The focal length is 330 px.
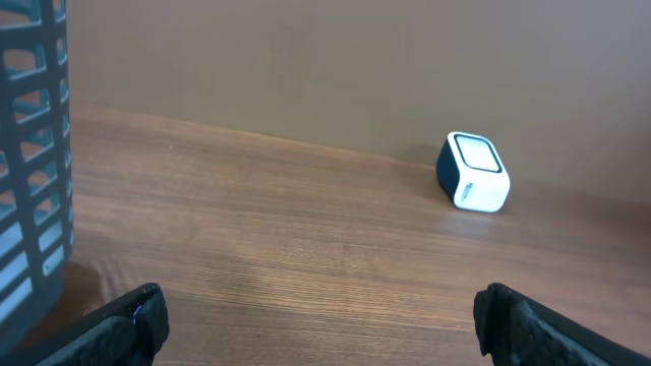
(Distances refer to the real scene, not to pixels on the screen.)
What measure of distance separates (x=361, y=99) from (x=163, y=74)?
342mm

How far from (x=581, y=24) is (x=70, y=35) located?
82.6 centimetres

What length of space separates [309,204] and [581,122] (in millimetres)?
568

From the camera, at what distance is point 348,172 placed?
21.80 inches

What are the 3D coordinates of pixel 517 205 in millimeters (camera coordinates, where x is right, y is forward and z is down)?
(335, 579, 40)

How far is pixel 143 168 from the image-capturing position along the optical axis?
438mm

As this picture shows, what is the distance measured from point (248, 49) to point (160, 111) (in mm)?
197

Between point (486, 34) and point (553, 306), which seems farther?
point (486, 34)

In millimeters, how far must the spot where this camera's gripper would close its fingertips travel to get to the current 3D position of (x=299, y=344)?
201

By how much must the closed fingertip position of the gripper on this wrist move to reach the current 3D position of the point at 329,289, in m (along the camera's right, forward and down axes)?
(0.003, 0.232, 0.071)

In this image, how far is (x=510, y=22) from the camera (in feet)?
1.756

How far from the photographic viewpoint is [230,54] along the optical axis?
0.541m

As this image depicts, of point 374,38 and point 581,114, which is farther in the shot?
point 581,114

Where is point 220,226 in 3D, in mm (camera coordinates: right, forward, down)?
(-121, 372, 48)

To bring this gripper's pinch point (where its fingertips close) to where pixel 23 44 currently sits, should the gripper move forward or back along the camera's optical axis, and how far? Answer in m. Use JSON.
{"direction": "forward", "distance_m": 0.068}

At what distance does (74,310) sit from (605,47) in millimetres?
812

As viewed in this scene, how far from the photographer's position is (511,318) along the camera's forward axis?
83 mm

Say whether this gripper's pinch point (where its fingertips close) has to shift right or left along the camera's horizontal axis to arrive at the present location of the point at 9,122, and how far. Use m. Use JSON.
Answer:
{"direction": "left", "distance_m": 0.161}

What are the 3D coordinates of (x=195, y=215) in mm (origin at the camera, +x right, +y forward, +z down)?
(-152, 380, 36)

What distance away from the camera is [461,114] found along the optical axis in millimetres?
614

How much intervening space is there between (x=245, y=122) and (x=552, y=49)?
21.65 inches

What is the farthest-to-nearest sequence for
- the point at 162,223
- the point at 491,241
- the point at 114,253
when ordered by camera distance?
the point at 491,241 > the point at 162,223 > the point at 114,253

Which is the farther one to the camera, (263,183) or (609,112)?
(609,112)

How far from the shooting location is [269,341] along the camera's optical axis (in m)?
0.266

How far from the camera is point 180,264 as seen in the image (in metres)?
0.313

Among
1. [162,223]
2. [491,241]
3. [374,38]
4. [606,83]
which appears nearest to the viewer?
[162,223]

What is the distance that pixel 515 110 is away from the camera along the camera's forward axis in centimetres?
61.4
